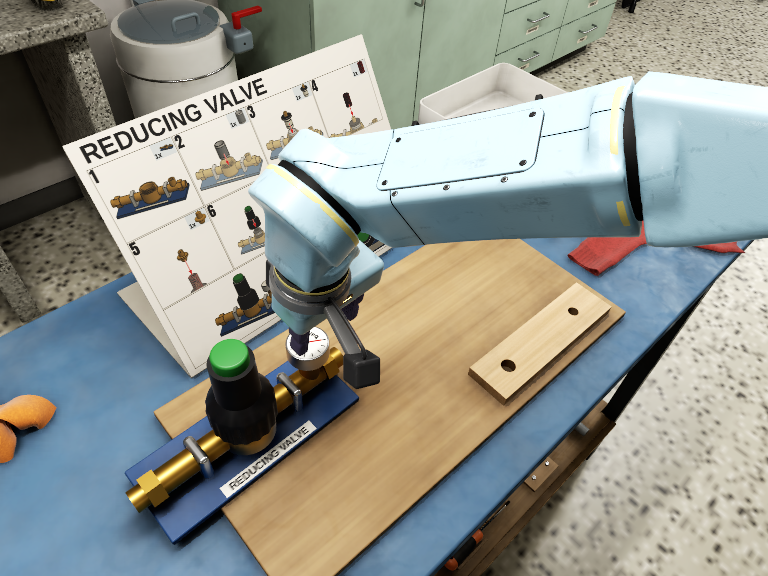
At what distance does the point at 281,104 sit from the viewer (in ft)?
2.43

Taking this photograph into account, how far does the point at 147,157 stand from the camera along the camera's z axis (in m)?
0.65

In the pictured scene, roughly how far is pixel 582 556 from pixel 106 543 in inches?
47.21

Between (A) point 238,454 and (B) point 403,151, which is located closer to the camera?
(B) point 403,151

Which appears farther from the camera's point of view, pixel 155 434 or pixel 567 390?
pixel 567 390

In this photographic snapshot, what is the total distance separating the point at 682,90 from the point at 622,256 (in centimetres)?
68.2

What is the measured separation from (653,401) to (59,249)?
79.66 inches

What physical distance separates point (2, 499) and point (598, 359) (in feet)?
2.38

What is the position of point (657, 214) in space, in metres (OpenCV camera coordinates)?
(0.133, -0.036, 0.280)

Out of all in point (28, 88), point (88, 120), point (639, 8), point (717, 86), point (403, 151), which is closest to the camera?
point (717, 86)

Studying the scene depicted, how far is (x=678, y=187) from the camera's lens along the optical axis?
270 millimetres

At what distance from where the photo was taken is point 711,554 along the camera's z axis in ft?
4.70

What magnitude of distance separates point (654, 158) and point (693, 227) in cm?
4.0

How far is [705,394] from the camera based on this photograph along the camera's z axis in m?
1.75

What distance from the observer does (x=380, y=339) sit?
0.76m

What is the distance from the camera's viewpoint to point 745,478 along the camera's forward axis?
1574mm

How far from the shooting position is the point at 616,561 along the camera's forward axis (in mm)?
1410

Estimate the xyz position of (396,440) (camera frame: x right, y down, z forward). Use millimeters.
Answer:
(14, 177, 667)

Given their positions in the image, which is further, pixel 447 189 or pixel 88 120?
pixel 88 120

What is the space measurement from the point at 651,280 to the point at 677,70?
285.0cm

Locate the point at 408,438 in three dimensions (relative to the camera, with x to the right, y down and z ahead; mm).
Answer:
(29, 175, 669)

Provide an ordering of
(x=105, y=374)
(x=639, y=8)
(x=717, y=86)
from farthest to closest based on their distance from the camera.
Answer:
(x=639, y=8) > (x=105, y=374) > (x=717, y=86)

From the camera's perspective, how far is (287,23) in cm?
187.5
